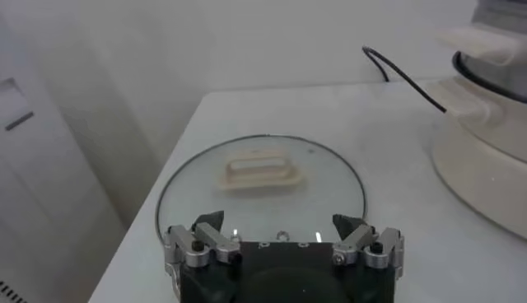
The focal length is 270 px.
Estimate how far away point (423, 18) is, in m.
0.58
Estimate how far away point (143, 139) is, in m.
0.77
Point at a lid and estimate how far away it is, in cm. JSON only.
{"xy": [277, 180], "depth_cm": 34.8}
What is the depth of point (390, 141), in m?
0.46
